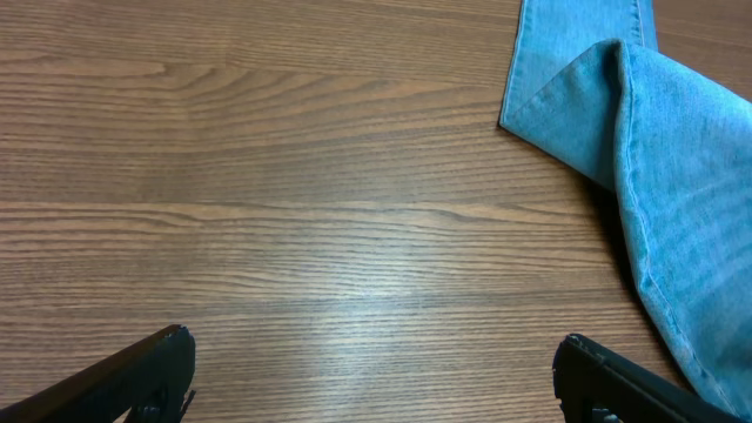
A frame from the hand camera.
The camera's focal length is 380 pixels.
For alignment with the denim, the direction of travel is right.
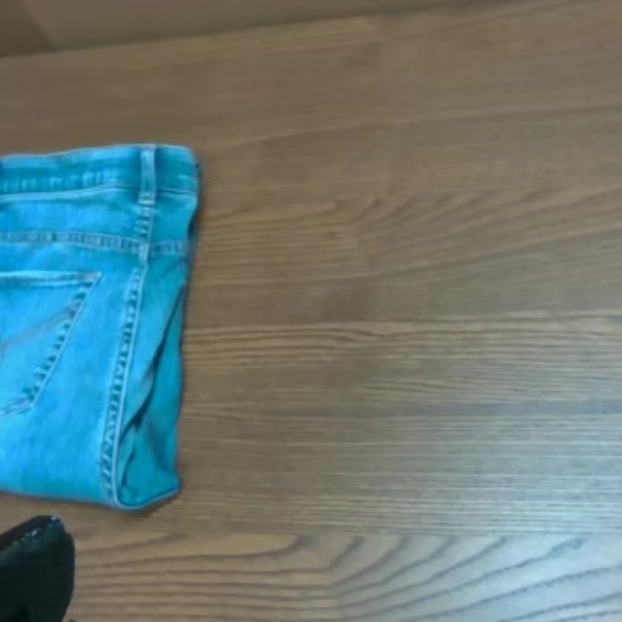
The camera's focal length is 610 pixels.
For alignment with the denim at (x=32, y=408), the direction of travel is left.
